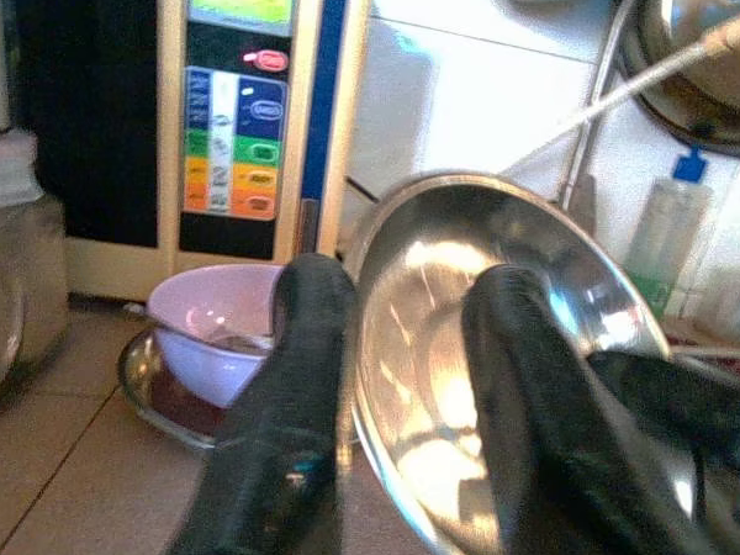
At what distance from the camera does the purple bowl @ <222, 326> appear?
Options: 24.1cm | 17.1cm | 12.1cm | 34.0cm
34.0cm
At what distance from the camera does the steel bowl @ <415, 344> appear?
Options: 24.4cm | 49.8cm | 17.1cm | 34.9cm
17.1cm
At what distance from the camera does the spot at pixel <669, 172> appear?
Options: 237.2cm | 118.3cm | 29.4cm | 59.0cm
59.0cm
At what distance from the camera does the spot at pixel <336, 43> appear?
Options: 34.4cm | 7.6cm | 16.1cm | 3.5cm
34.4cm
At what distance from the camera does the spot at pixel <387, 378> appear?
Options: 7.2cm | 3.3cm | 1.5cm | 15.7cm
15.7cm
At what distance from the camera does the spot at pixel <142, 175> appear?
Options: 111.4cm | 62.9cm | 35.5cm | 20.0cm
35.5cm
